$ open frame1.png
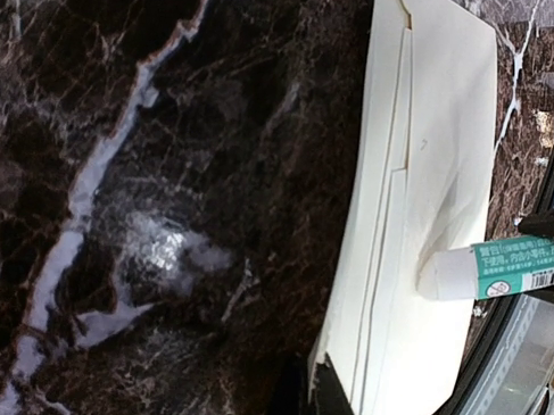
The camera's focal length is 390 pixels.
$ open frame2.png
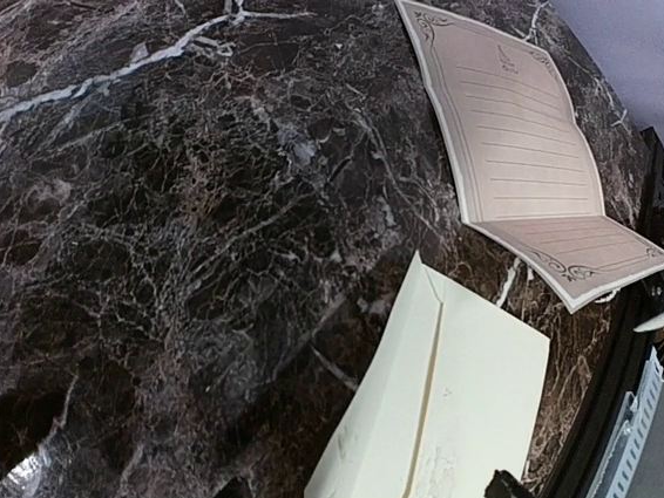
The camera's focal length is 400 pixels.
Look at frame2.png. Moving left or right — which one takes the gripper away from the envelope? Left
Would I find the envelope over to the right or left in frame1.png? Right
